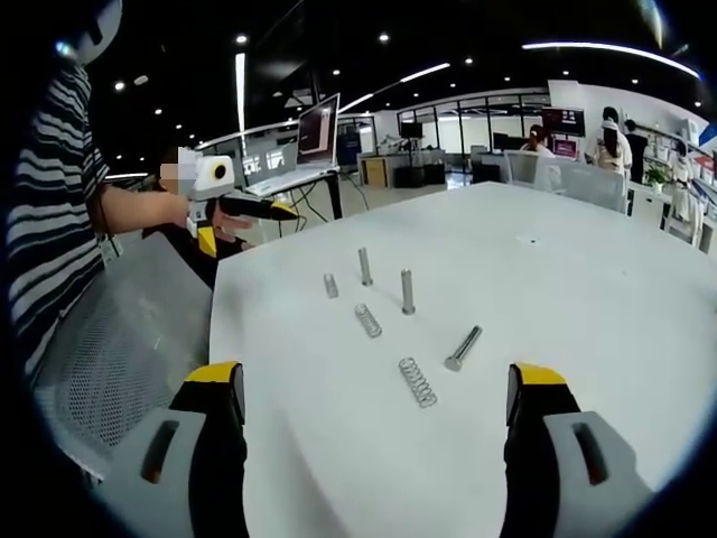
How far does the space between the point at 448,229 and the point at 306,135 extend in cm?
66.2

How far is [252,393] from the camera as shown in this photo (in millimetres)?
198

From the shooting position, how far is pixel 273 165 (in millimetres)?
5060

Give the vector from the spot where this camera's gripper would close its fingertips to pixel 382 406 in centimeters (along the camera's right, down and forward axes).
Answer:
(0.9, 5.8, 5.2)

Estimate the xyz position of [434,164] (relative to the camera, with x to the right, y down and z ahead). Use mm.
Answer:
(1493, -2273, 4837)

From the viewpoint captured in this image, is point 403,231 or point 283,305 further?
point 403,231

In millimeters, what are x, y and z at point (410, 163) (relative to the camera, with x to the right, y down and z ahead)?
(931, -2214, 4735)

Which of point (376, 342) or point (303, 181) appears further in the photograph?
point (303, 181)

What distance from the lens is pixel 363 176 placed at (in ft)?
17.30

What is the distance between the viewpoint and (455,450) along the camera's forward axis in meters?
0.13

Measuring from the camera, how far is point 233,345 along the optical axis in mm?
267

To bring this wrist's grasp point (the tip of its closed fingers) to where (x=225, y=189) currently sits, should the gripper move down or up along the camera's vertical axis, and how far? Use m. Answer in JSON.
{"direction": "up", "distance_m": 0.175}

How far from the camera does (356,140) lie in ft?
17.69

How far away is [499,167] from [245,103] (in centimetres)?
546.9

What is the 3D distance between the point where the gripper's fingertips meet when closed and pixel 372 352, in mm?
116

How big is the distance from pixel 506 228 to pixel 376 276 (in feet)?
1.12

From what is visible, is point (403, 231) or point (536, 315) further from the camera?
point (403, 231)

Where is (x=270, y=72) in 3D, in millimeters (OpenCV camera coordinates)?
(-1689, -3375, 2849)

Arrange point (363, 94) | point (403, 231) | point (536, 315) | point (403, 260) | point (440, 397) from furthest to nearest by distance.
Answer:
1. point (363, 94)
2. point (403, 231)
3. point (403, 260)
4. point (536, 315)
5. point (440, 397)

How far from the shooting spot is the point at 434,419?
0.16m

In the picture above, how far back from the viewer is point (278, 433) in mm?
158

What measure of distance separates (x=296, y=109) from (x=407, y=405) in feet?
20.41

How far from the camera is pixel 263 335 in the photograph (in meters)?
0.28

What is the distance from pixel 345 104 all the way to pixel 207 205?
239.50 inches

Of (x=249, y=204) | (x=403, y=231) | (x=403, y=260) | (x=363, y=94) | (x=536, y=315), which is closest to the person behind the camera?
(x=536, y=315)

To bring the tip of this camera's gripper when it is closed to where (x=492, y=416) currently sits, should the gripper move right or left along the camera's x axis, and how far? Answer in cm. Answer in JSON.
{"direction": "right", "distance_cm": 9.7}

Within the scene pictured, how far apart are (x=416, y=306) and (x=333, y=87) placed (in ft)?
18.62
